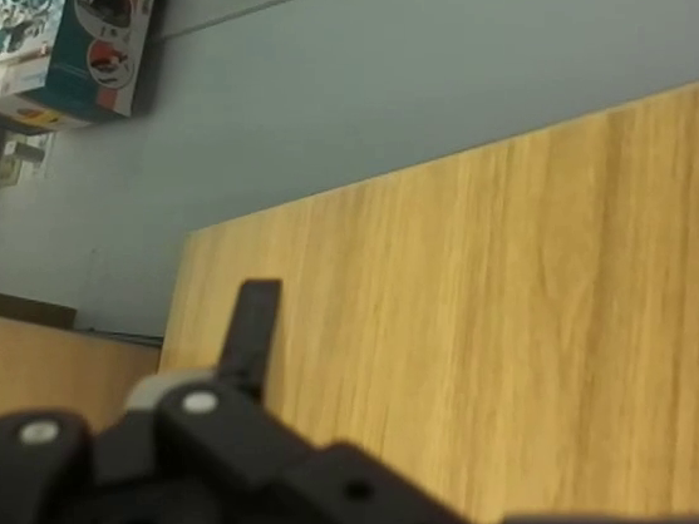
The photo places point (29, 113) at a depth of 133.9 centimetres.
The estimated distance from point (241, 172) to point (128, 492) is 104.4 centimetres.
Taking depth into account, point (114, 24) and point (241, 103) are 25.2 centimetres apart.
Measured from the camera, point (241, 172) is 114.2 centimetres away.
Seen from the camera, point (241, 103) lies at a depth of 117.5 centimetres.
